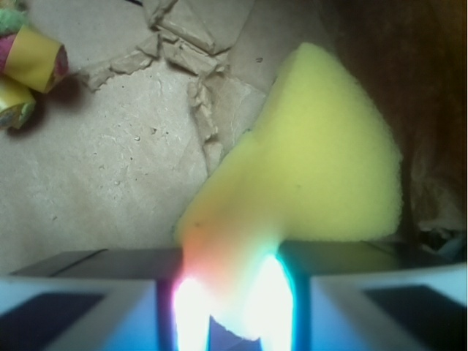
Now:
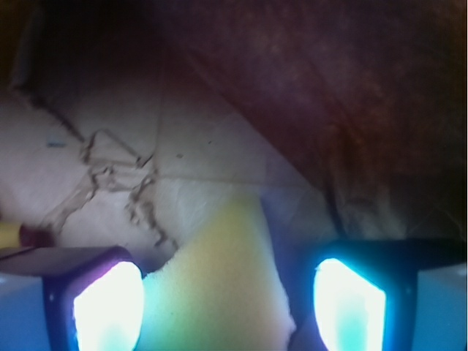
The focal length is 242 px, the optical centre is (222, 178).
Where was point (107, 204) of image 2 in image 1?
[161, 80]
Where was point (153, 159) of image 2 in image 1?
[229, 52]
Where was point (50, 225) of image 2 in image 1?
[88, 77]
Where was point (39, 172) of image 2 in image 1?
[96, 18]
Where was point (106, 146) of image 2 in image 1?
[184, 17]
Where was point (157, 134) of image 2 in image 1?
[241, 30]
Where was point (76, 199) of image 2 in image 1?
[128, 62]
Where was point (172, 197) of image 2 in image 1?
[236, 100]
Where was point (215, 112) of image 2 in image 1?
[308, 35]
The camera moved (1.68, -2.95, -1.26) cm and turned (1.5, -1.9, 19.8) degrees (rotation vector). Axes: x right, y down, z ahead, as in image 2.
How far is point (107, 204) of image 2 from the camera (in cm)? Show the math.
Same point in image 1: (161, 80)
Lens distortion: small
Without the rotation = (161, 80) rotated by (-1.5, 1.9, -19.8) degrees = (142, 113)
Parallax in y = 113 - 204 = -91 px
Pixels from centre = 113 - 178 = -65 px
Depth = (focal length * move down - pixels from centre * move ahead) / parallax = (242 * (-2.95) - (-65) * (-1.26)) / (-91) = (-713.9 - 81.9) / (-91) = -795.8 / (-91) = 8.7 cm
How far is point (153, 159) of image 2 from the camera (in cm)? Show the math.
Same point in image 1: (229, 52)
Lens distortion: small
Without the rotation = (229, 52) rotated by (-1.5, 1.9, -19.8) degrees = (195, 64)
Parallax in y = 64 - 159 = -95 px
Pixels from centre = 64 - 178 = -114 px
Depth = (focal length * move down - pixels from centre * move ahead) / parallax = (242 * (-2.95) - (-114) * (-1.26)) / (-95) = (-713.9 - 143.64) / (-95) = -857.54 / (-95) = 9.0 cm
